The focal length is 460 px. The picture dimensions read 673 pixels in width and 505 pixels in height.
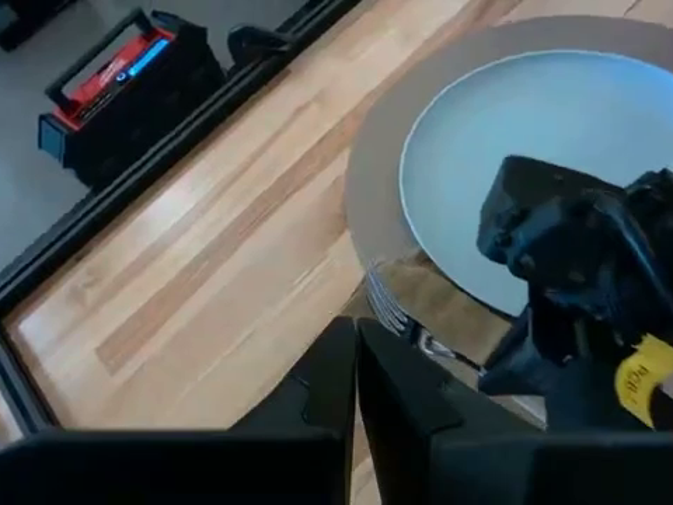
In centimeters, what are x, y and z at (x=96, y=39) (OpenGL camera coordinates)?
(-104.8, 92.6, -191.9)

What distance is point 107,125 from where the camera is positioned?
1.152m

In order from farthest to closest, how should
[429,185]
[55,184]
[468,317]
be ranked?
[55,184] > [429,185] > [468,317]

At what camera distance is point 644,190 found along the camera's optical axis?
0.201 m

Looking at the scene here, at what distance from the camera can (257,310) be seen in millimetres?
388

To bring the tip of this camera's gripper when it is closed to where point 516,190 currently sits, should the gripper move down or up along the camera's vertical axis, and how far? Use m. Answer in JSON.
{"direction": "up", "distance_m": 0.046}

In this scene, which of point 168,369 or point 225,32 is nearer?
point 168,369

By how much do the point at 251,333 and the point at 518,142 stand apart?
0.287 meters

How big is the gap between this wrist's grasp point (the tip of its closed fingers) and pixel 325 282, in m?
0.280

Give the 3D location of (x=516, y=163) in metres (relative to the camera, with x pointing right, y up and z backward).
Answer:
(0.080, 0.040, -0.207)

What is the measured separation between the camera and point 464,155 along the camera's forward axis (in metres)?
0.412

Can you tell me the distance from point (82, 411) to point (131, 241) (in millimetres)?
162

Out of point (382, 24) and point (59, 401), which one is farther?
point (382, 24)

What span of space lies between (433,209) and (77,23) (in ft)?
7.449

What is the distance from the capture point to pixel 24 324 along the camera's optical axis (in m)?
0.422

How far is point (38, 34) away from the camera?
6.589 ft

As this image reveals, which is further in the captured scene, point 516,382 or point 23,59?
point 23,59

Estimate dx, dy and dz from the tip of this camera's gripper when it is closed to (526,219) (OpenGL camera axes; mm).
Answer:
(73, 34, -81)

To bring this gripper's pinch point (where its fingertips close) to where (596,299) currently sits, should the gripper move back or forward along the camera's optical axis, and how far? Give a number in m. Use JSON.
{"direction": "forward", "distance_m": 0.091}

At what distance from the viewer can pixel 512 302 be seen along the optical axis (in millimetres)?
338

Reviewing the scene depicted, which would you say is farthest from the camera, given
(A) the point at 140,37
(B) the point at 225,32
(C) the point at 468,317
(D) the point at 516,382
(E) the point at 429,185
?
(B) the point at 225,32

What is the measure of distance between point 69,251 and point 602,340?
455 mm

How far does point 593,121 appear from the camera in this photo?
0.404 meters

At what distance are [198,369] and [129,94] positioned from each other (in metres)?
1.027

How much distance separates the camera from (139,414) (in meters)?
0.366

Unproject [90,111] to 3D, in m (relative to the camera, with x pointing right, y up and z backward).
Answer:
(-0.627, 0.359, -1.122)

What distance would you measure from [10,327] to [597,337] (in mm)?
486
